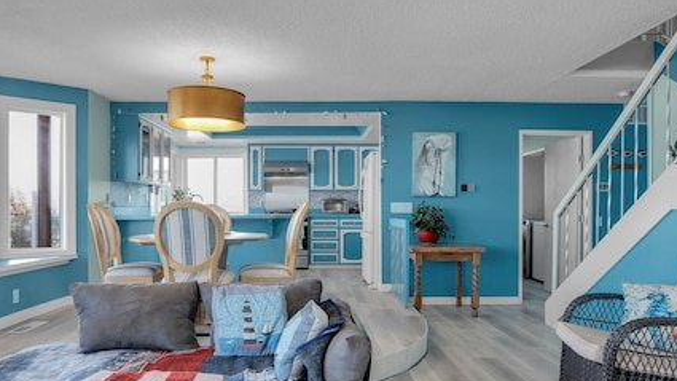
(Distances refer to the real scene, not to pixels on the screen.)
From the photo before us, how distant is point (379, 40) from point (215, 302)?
2227mm

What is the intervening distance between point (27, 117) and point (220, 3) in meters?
3.25

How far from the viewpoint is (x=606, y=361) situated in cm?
233

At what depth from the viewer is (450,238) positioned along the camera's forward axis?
585cm

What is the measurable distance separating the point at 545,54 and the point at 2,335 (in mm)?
5052

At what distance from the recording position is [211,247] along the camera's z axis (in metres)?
3.39

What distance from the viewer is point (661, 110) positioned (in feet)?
16.7

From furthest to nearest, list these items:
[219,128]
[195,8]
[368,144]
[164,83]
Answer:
[368,144] → [164,83] → [219,128] → [195,8]

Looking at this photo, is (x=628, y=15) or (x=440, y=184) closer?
(x=628, y=15)

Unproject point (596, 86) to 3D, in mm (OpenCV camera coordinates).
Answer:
(2655, -1067, 5147)

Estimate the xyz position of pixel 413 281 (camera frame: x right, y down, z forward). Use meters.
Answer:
(0.86, 1.05, 5.74)

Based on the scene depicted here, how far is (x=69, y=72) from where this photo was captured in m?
4.56

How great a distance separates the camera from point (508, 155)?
5.92m

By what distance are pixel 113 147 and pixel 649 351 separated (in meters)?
5.62

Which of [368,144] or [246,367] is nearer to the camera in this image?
[246,367]

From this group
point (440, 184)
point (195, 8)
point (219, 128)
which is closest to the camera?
point (195, 8)

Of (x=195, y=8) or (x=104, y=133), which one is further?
(x=104, y=133)

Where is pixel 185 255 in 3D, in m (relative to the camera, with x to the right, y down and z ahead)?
(-1.06, 0.45, 3.40)

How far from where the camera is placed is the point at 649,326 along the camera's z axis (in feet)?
7.32

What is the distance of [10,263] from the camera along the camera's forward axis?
446 cm

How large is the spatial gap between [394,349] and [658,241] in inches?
73.5

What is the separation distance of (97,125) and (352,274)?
405 centimetres

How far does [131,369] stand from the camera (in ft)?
7.14
